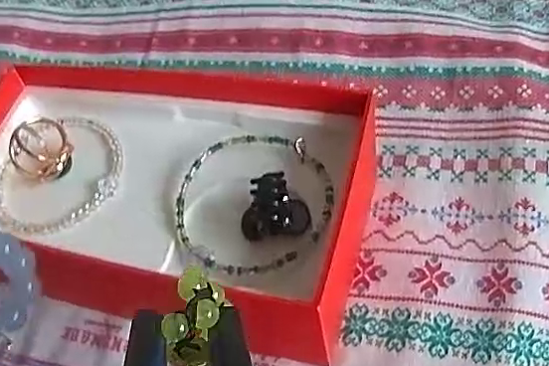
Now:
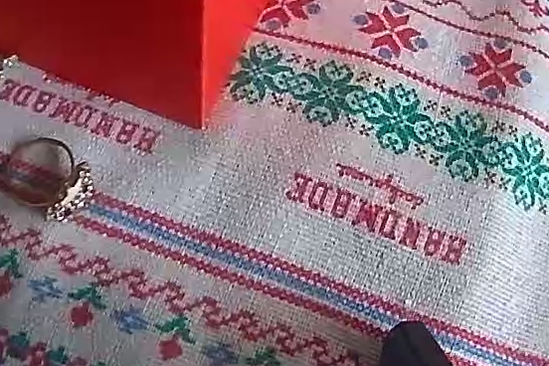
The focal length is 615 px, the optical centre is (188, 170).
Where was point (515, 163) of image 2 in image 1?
[515, 344]
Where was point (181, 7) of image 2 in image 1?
[310, 329]
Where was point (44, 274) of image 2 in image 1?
out of view
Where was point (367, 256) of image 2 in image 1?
out of view
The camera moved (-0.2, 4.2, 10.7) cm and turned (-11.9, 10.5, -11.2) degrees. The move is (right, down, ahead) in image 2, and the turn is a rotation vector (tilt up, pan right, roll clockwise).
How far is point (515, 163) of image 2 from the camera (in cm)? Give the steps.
In image 1: (515, 344)
Lens distortion: too large to triangulate
Depth by eye ≈ 13.0 cm
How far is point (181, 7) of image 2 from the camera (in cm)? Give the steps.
In image 1: (310, 329)
Lens distortion: too large to triangulate
Depth by eye ≈ 10.2 cm
